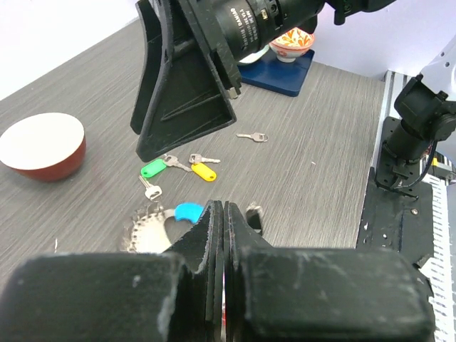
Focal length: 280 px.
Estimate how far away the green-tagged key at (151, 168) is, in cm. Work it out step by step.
Physical span ≈ 4.2 cm
Edges: (141, 175), (163, 162)
Apparent span = √((163 − 141)² + (175 − 162)²) = 26 px
Distance = focal length × physical span ÷ apparent span = 280 × 4.2 ÷ 26 = 45.2 cm
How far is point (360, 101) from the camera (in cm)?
62.7
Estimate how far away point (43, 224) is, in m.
0.388
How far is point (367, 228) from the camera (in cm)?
42.1
